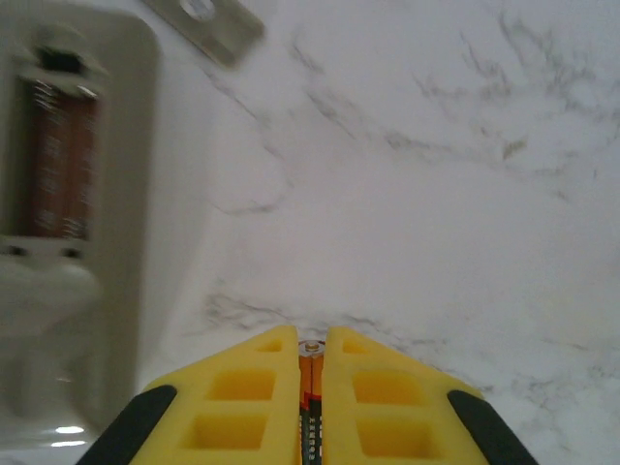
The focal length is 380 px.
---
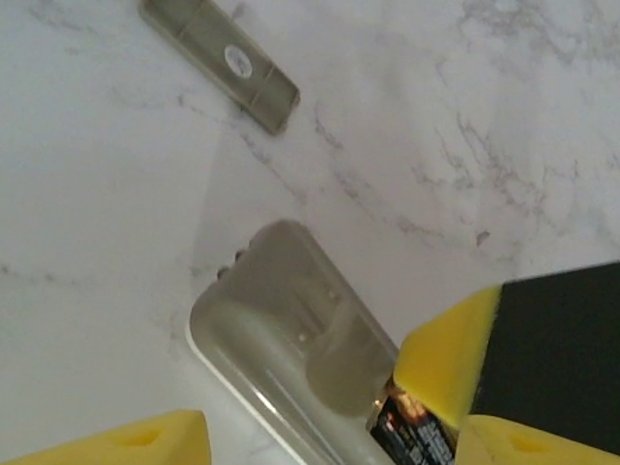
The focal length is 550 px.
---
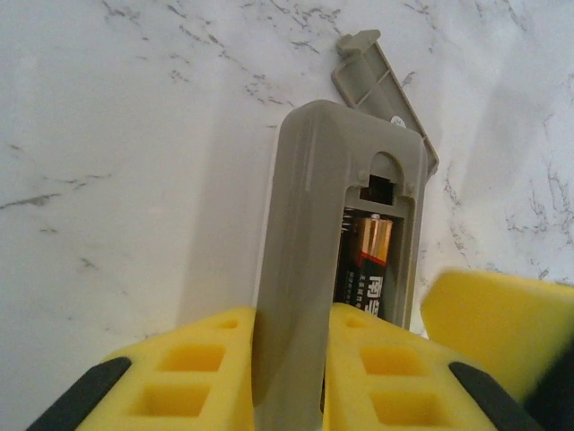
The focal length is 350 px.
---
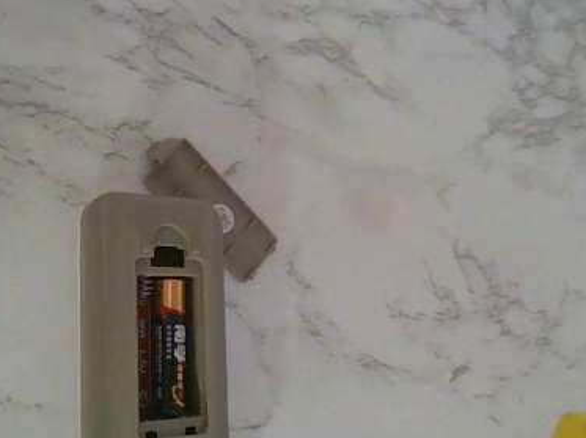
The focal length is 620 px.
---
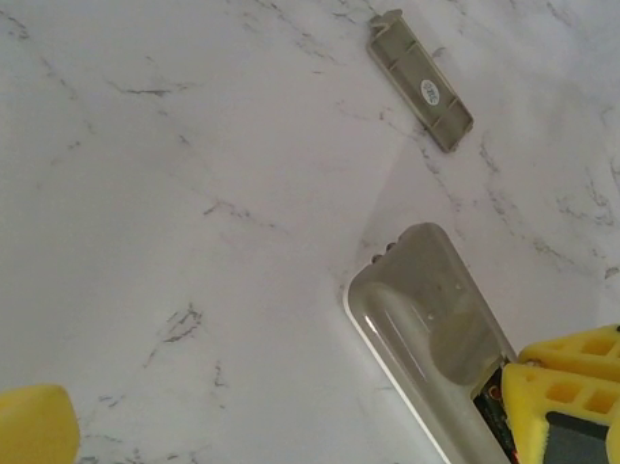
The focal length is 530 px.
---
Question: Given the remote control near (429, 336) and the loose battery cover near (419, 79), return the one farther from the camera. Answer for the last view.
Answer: loose battery cover

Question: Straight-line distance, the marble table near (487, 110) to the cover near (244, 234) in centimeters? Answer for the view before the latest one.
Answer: 18.0

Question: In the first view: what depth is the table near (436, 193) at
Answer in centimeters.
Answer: 16.0

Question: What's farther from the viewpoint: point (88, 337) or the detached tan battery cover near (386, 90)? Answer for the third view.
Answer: detached tan battery cover near (386, 90)

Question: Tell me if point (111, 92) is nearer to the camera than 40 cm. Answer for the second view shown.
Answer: yes

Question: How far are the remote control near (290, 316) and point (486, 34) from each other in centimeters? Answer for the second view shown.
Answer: 25.0

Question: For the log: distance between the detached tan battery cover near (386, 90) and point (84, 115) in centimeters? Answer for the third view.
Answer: 9.4

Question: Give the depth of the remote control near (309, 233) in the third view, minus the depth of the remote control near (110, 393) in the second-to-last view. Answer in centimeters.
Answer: -9.1

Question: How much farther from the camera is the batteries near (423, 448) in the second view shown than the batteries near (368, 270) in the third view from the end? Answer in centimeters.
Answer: 6.8

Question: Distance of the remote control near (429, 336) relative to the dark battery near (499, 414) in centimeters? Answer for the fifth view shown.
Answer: 4.5

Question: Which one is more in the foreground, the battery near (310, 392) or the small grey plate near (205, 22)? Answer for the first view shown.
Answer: battery

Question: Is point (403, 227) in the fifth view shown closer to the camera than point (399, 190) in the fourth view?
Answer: yes

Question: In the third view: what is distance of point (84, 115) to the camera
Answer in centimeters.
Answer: 7.4

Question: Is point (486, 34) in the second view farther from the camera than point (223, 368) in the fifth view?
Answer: yes

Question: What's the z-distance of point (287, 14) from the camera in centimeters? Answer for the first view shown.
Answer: 14.9

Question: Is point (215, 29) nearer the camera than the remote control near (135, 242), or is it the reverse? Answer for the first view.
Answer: remote control near (135, 242)

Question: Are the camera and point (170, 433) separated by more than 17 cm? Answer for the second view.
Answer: no

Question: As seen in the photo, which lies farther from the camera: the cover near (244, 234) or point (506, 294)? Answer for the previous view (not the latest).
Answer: point (506, 294)

